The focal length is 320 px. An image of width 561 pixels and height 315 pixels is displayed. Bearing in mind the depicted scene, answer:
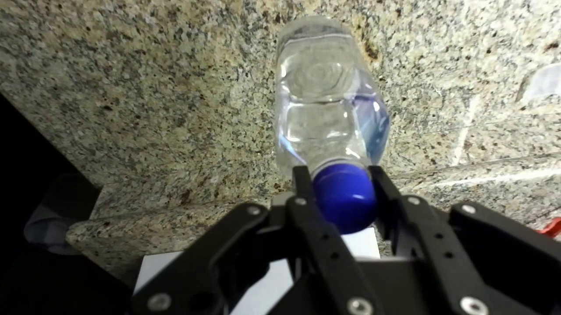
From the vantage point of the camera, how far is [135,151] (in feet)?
1.75

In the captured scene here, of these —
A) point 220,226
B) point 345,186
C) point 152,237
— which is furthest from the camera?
point 152,237

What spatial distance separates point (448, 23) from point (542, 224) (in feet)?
1.21

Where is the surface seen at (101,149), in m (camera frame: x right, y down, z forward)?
(-0.299, -0.015, 0.529)

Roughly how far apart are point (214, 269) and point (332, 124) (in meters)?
0.11

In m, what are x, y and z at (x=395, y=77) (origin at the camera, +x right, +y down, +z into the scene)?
(0.157, -0.112, 0.447)

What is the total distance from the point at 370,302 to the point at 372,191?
81 mm

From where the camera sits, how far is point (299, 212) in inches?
4.72

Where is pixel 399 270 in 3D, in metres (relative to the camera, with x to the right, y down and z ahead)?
(0.034, 0.033, 0.093)

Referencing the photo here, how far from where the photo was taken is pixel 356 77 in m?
0.18

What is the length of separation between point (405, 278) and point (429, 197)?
41.2 cm

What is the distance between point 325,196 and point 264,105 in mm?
349

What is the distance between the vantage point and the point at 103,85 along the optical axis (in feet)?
1.45

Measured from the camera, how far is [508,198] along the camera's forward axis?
1.534 ft

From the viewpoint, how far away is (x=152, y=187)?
0.56 metres

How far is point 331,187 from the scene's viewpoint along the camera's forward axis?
145mm

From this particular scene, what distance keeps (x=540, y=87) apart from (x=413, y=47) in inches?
8.33

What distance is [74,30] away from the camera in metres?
0.39

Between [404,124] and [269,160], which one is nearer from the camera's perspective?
[404,124]

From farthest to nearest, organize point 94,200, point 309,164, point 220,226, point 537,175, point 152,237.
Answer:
point 94,200, point 152,237, point 537,175, point 309,164, point 220,226

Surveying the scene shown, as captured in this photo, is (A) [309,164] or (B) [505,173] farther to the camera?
(B) [505,173]

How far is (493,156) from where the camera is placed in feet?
1.54
